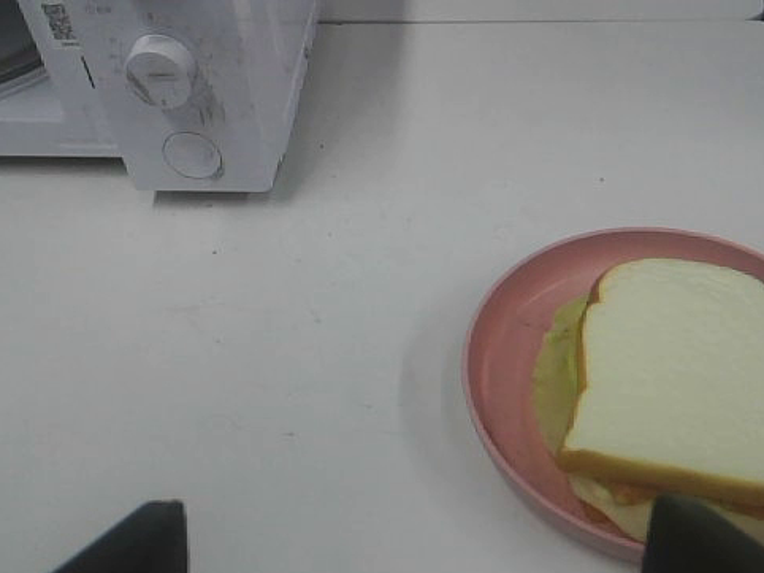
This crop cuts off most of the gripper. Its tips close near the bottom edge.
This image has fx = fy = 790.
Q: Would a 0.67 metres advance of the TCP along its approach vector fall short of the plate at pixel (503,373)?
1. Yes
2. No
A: 2
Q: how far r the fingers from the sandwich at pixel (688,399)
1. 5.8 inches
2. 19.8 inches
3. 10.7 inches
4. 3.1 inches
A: 3
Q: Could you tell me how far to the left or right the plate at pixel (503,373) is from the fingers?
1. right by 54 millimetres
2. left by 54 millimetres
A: 1
